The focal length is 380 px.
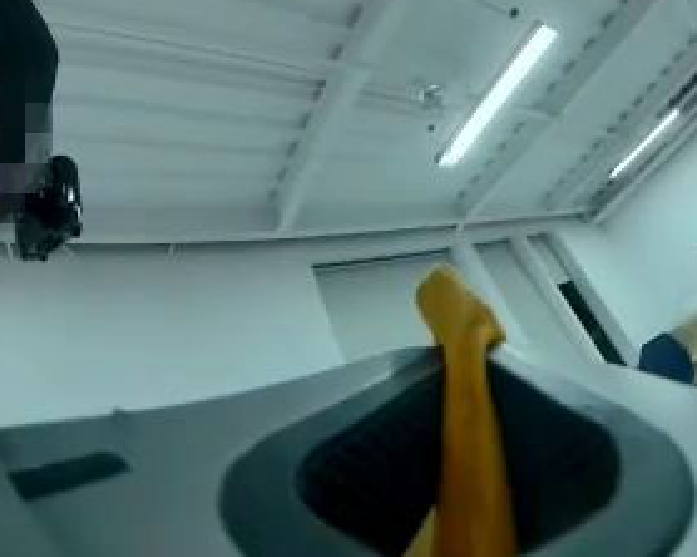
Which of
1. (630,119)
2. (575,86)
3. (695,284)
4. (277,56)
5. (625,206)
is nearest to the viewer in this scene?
(277,56)

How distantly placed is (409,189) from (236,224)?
145.2 cm

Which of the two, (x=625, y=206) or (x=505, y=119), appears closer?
(x=505, y=119)

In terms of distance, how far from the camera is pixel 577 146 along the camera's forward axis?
3363mm

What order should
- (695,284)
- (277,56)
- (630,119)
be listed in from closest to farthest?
(277,56)
(630,119)
(695,284)

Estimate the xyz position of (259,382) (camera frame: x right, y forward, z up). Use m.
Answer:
(-0.528, 2.382, -0.616)

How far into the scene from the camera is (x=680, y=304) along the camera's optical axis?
3798mm

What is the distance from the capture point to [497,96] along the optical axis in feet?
6.147

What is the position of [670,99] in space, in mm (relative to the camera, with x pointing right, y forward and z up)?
(3388, 2694, 1735)

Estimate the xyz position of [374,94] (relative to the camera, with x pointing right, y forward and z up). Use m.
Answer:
(0.115, 2.056, 1.072)

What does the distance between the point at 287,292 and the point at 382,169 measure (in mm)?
1127

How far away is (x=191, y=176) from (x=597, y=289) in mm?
4475

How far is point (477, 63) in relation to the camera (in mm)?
2015

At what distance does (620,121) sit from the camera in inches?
122.22

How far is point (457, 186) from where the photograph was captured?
3428 millimetres

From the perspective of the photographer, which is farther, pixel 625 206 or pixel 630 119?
pixel 625 206

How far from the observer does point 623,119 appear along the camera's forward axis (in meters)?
3.064

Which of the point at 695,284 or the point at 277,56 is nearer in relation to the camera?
the point at 277,56

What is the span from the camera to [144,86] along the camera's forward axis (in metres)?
1.722

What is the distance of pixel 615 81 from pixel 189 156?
137.26 inches

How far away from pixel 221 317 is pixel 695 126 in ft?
17.581

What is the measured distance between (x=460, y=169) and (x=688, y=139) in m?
3.261

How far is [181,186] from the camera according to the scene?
8.213 ft
